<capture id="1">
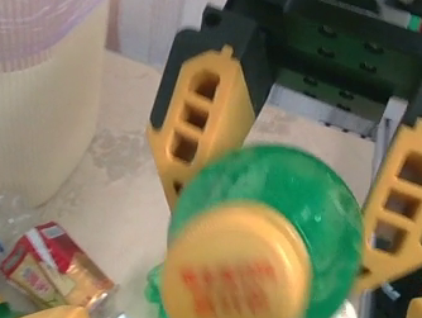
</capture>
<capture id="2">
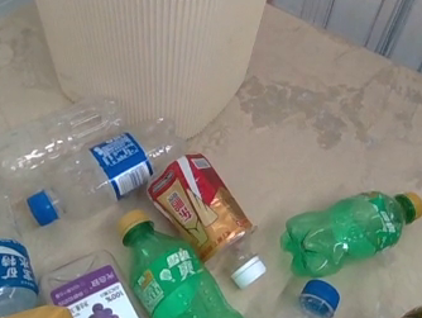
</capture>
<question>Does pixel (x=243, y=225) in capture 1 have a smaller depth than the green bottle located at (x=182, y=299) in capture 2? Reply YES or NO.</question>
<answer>YES.</answer>
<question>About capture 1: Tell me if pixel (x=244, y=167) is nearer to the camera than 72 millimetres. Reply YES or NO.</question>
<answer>NO.</answer>
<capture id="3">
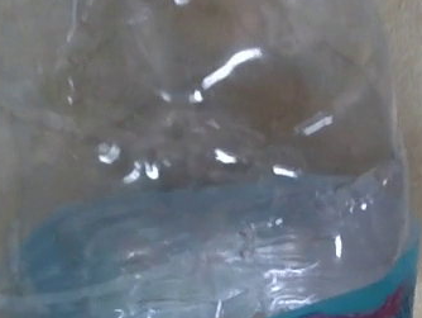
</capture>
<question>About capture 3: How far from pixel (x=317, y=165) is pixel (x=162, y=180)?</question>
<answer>About 33 millimetres.</answer>
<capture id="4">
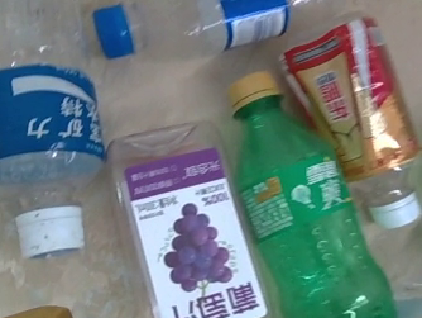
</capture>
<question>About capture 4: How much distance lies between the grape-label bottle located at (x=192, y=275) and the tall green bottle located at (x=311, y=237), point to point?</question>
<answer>About 64 millimetres.</answer>
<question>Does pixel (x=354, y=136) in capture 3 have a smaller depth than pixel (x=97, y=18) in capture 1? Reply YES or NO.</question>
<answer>YES.</answer>
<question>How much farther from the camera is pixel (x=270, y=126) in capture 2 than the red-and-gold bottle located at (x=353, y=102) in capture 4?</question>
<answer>315 millimetres.</answer>
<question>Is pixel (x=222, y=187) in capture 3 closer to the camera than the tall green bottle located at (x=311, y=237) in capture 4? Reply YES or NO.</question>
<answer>YES.</answer>
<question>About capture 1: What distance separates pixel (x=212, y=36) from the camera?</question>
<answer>About 170 millimetres.</answer>
